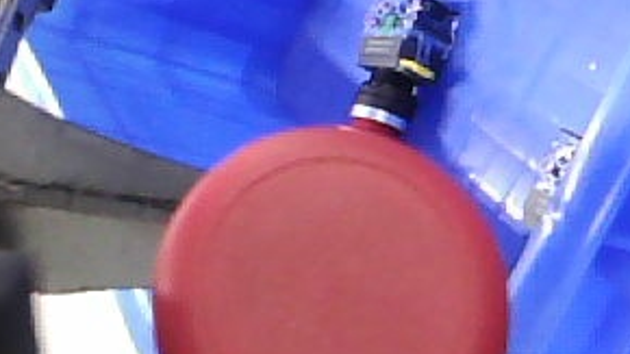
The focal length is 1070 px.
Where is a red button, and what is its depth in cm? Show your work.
Location: (333, 285)
Edge pixels: (155, 309), (507, 309)
Apparent size = 507 - 155 = 352 px
Actual size ≈ 3.7 cm
Depth = focal length · actual size / apparent size = 1070 · 3.7 / 352 = 11.2 cm
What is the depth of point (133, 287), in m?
0.196
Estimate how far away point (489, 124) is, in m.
0.469
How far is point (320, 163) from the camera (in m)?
0.116
